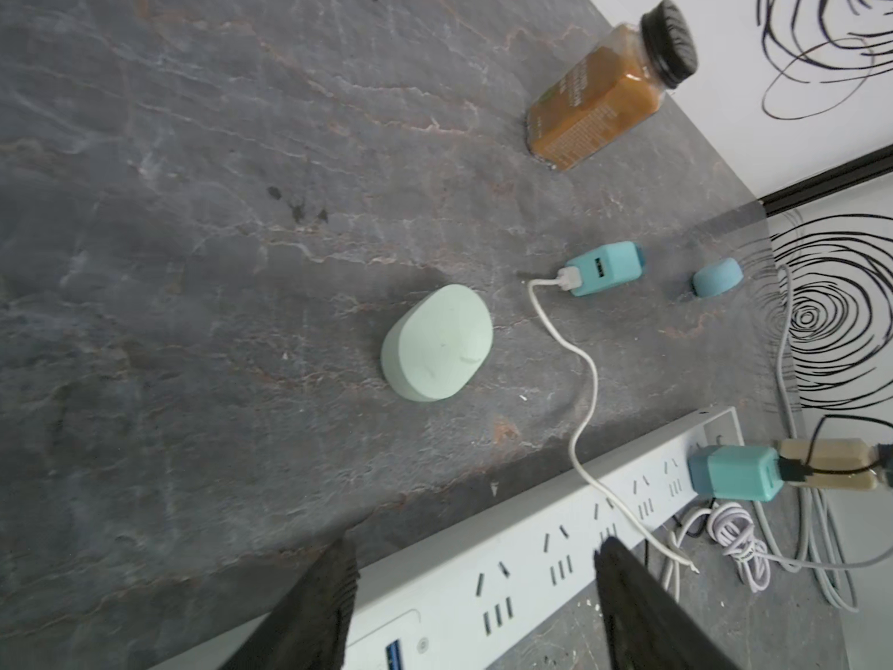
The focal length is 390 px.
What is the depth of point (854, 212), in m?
0.654
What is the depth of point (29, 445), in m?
0.111
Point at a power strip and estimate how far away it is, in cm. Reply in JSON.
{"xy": [455, 596], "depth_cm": 14.9}
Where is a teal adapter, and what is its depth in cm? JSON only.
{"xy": [736, 472], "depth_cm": 25.7}
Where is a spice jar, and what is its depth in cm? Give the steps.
Pixel: (609, 92)
Opposite edges: (584, 58), (641, 120)
Size in pixels = √((641 − 584)² + (120 − 58)²) = 84 px
True size ≈ 5.3 cm
Depth = focal length × true size / size in pixels = 390 × 5.3 / 84 = 24.6 cm
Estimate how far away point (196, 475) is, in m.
0.133
